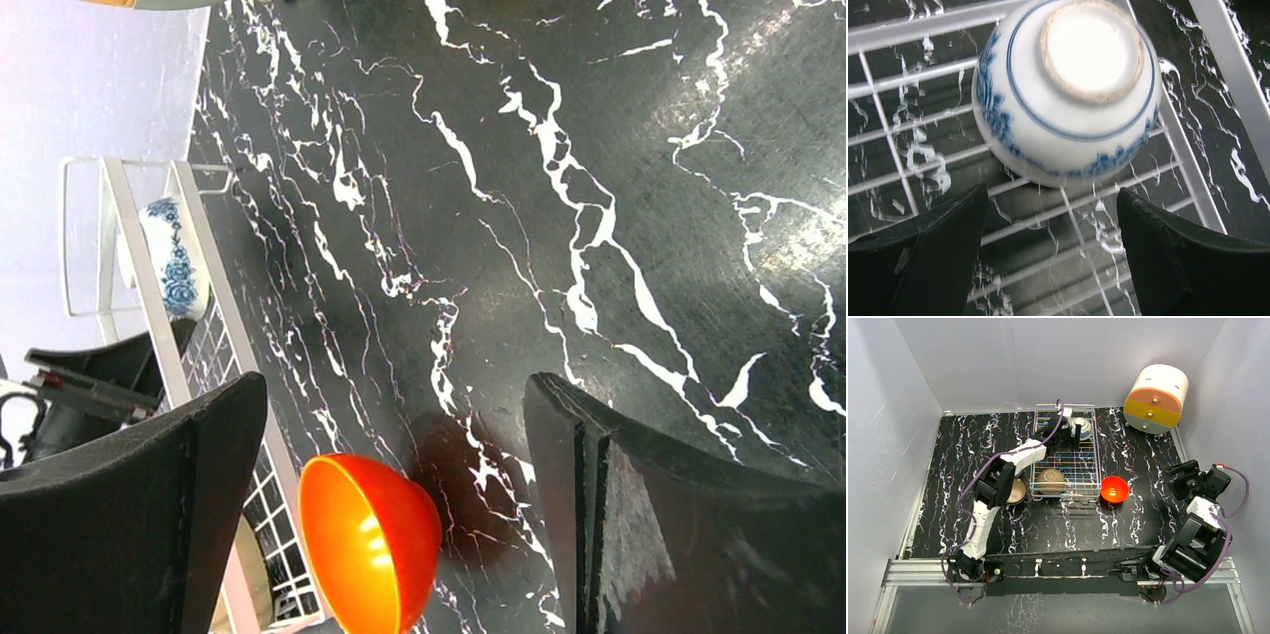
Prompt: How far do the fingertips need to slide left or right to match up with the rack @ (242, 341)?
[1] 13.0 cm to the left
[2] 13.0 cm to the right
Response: 1

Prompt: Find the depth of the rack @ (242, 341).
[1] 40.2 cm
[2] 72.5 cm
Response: 1

